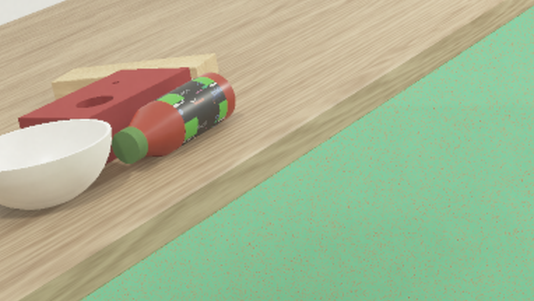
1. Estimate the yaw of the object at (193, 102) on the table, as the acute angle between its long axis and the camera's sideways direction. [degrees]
59
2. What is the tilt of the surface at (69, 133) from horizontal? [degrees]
73
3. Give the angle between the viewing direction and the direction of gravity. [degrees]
73
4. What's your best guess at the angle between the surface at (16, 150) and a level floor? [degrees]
67
